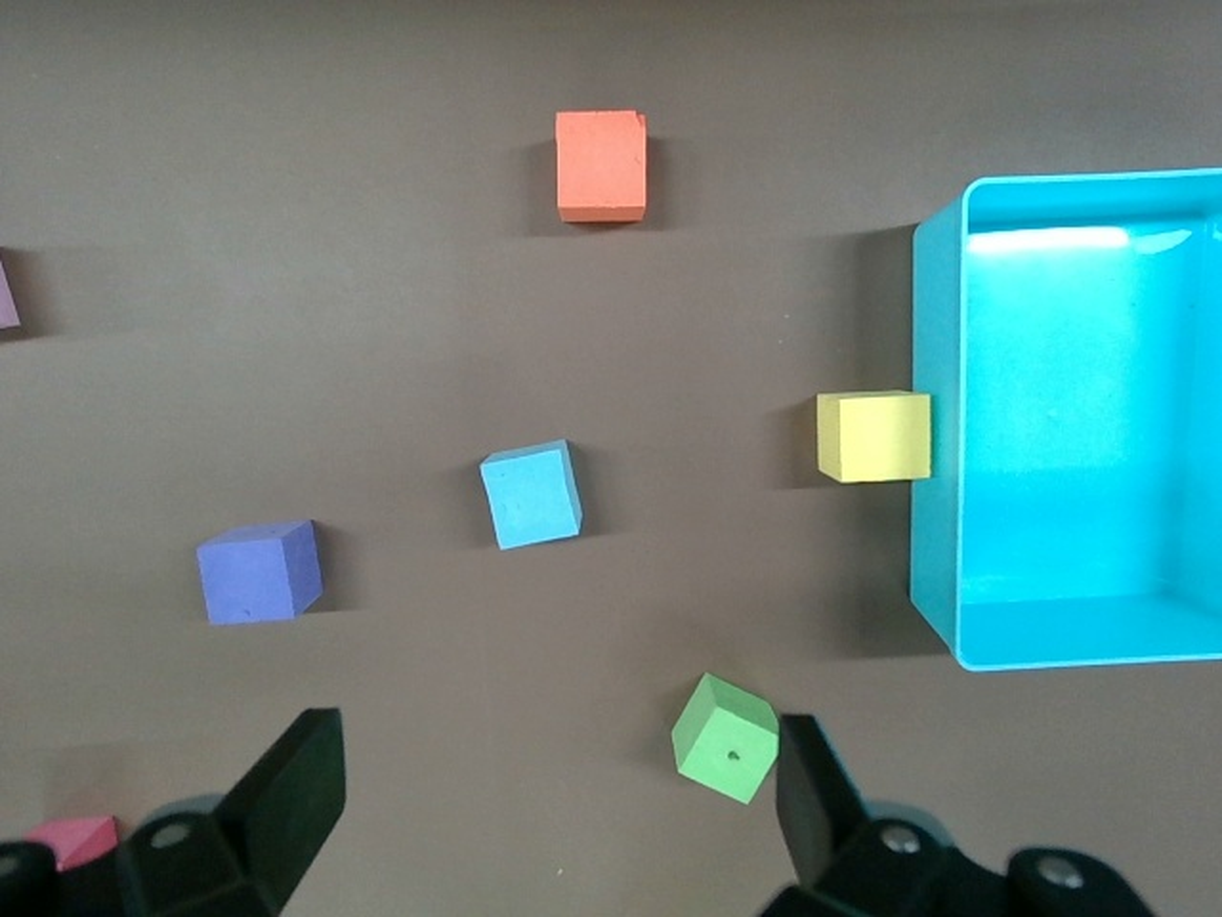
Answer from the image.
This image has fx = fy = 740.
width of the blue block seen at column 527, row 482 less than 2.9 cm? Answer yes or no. No.
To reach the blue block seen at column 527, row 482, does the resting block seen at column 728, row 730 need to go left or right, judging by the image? Left.
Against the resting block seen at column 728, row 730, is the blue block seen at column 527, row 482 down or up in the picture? Up.
